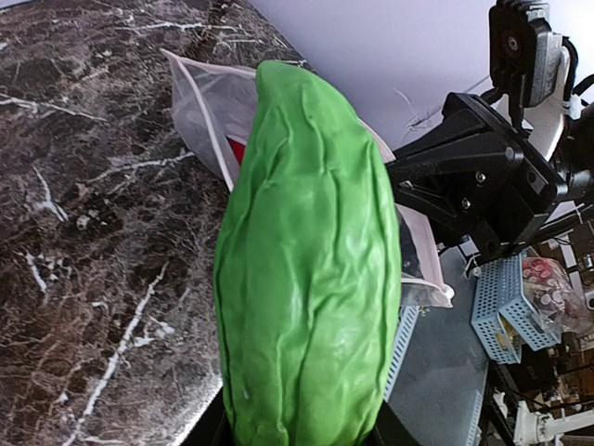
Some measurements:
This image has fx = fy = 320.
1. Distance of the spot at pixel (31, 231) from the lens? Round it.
0.23 metres
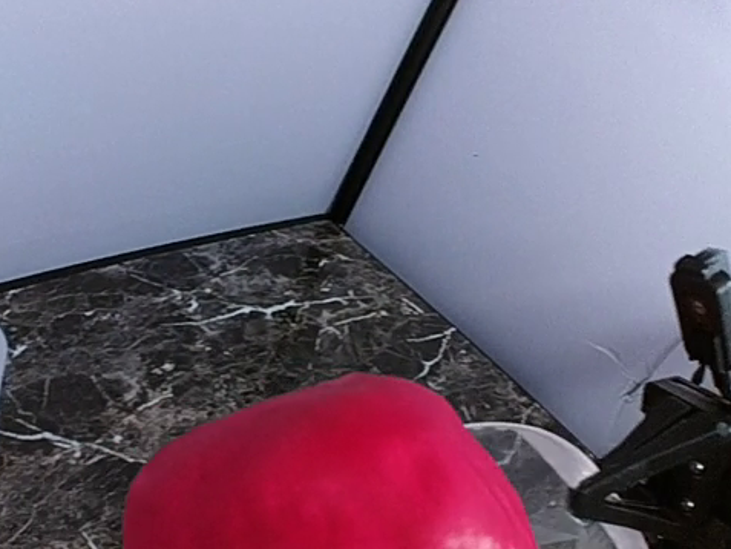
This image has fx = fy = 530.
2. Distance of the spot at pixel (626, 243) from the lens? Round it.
0.71 metres
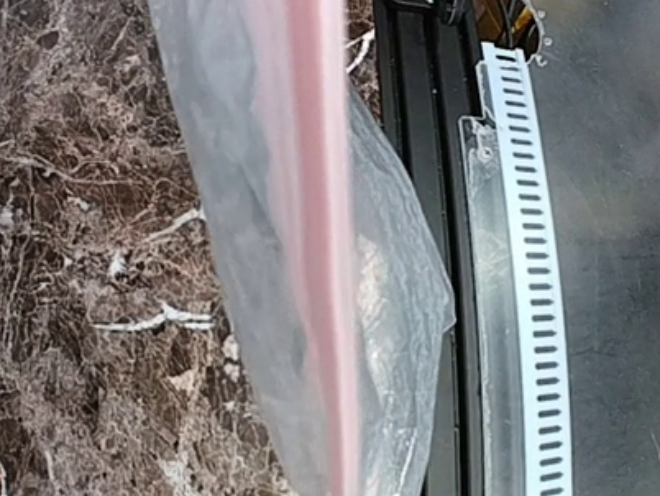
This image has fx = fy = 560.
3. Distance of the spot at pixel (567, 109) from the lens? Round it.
0.42 metres
